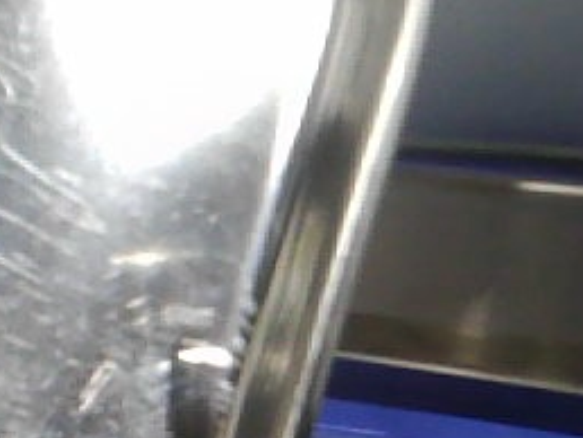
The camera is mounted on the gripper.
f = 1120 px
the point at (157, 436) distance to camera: 143 mm
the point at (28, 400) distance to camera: 149 mm
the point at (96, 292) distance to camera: 144 mm
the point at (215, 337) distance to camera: 138 mm
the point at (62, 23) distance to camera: 138 mm
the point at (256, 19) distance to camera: 134 mm
